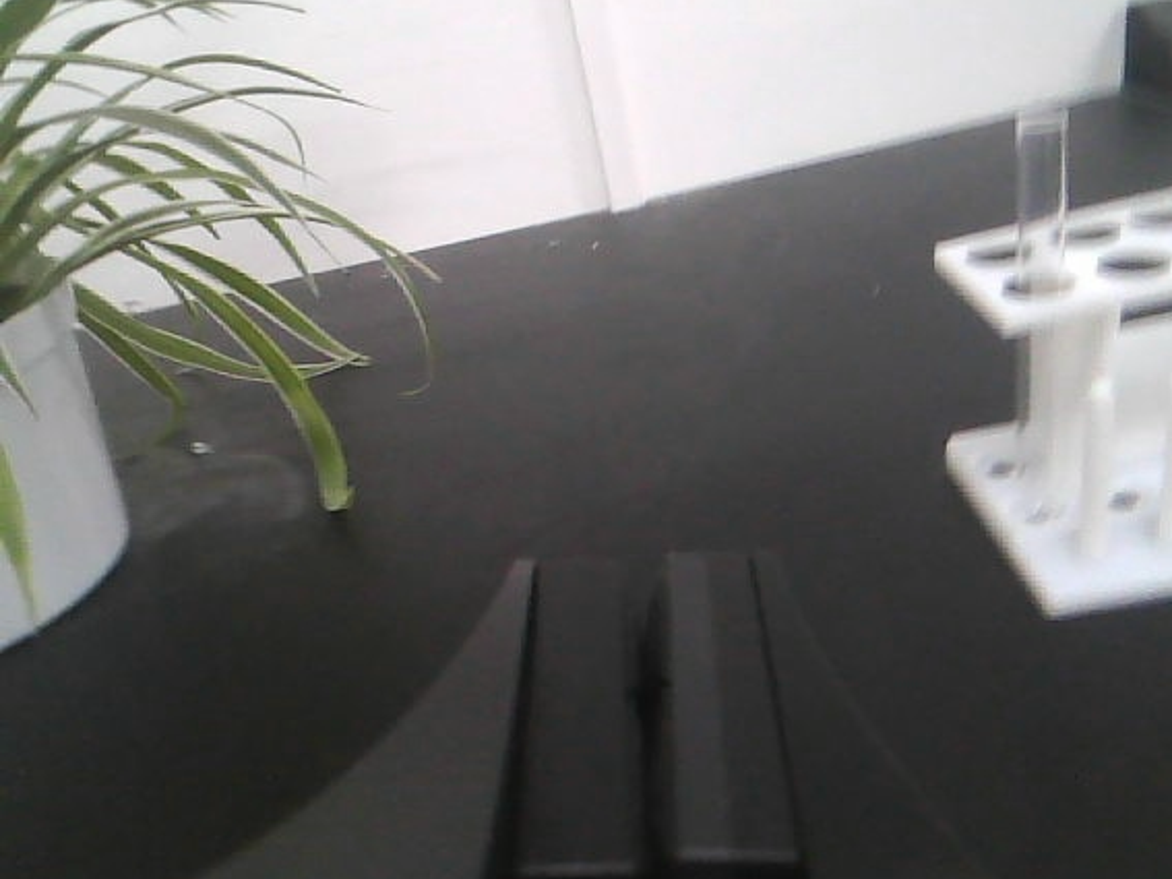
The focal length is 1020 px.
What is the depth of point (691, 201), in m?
0.805
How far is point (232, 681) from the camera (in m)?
0.377
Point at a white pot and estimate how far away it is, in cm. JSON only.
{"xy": [56, 447], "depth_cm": 42.3}
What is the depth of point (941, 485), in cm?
41.2
